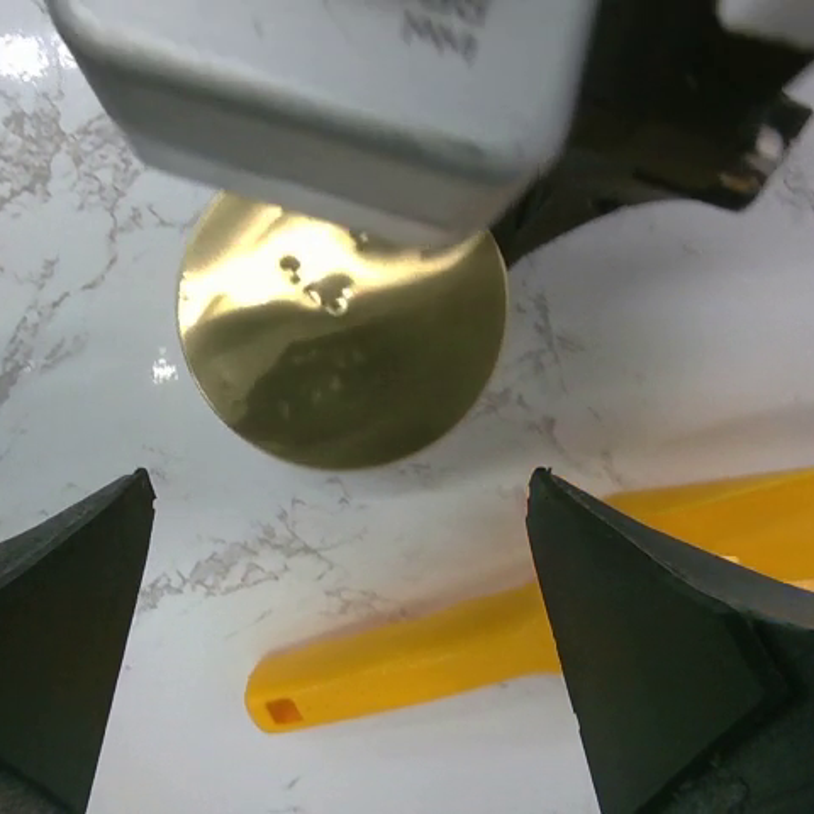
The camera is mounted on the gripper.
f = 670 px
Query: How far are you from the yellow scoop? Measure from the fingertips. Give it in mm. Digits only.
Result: 145
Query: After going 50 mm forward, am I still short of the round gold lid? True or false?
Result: False.
